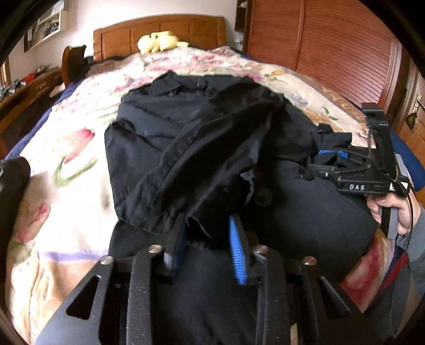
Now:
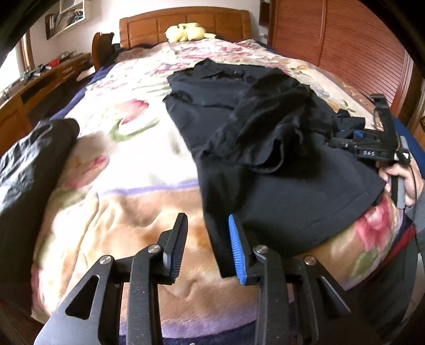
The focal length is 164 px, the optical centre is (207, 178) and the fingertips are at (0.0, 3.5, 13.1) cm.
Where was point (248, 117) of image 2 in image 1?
[181, 156]
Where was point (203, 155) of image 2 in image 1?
[118, 222]
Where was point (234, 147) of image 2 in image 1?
[150, 211]
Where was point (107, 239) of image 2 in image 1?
[43, 310]
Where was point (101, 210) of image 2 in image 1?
[40, 275]
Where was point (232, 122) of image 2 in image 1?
[157, 169]
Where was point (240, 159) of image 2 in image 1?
[158, 227]
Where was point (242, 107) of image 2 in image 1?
[177, 140]
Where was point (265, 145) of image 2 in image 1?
[198, 200]
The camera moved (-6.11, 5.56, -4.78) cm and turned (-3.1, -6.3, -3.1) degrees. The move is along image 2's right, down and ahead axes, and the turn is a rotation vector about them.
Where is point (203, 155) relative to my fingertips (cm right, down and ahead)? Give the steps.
In image 1: (118, 222)
Lens distortion: too large to triangulate
Estimated depth: about 18.6 cm
Right of the camera = (x - centre x) * depth / focal length = (203 - 207) * 18.6 / 164 = -0.5 cm
Down from the camera = (y - centre y) * depth / focal length = (155 - 178) * 18.6 / 164 = -2.6 cm
Offset = (right, down, depth) - fingertips = (-0.5, -2.6, 18.6) - (0.0, 3.5, 13.1) = (-0.5, -6.1, 5.5) cm
Between the fingers? no
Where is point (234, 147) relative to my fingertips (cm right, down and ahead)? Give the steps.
In image 1: (150, 211)
Lens distortion: small
With the camera's turn undone = (150, 211) rotated by (3.1, 6.3, 3.1) degrees = (169, 198)
Disparity in x = 169 - 234 = -65 px
Pixels from centre = 169 - 207 = -38 px
Depth = (focal length * move right - pixels from centre * move ahead) / disparity = (164 * (-6.11) - (-38) * (-4.78)) / (-65) = (-1002.04 - 181.64) / (-65) = -1183.68 / (-65) = 18.2 cm
Right of the camera = (x - centre x) * depth / focal length = (234 - 207) * 18.2 / 164 = 3.0 cm
Down from the camera = (y - centre y) * depth / focal length = (147 - 178) * 18.2 / 164 = -3.4 cm
Offset = (right, down, depth) - fingertips = (3.0, -3.4, 18.2) - (0.0, 3.5, 13.1) = (3.0, -6.9, 5.1) cm
Between the fingers? no
